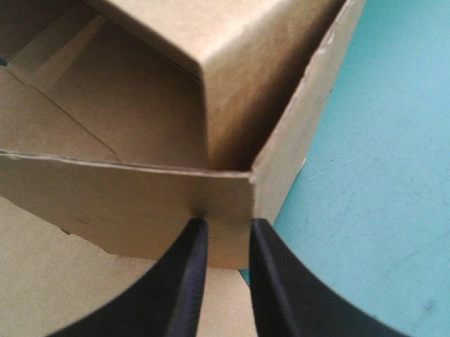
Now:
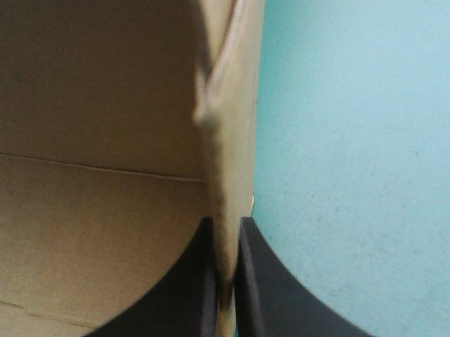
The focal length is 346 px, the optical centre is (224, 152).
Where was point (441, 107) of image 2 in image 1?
out of view
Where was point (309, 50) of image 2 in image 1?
[402, 34]
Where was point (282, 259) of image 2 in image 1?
[330, 177]
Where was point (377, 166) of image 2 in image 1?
[428, 136]
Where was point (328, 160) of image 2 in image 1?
[390, 121]
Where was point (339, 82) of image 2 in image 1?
[419, 66]
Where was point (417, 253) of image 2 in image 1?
[437, 204]
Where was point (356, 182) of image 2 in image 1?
[407, 143]
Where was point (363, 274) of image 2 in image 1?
[390, 205]
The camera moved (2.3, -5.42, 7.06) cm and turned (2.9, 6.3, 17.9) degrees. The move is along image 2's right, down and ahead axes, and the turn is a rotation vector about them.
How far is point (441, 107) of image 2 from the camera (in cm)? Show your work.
Match in image 1: out of view, so can't triangulate
Depth ~ 25.5 cm
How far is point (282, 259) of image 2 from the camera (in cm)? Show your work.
Match in image 1: (330, 177)
Lens distortion: small
Without the rotation = (330, 177) rotated by (-2.9, -6.3, -17.9) degrees = (295, 166)
Shift in y = 166 - 259 = -93 px
Pixels from centre = 166 - 152 = 14 px
Depth = (focal length * move down - pixels from centre * move ahead) / shift = (346 * (-5.42) - 14 * 7.06) / (-93) = (-1875.32 - 98.84) / (-93) = -1974.16 / (-93) = 21.2 cm
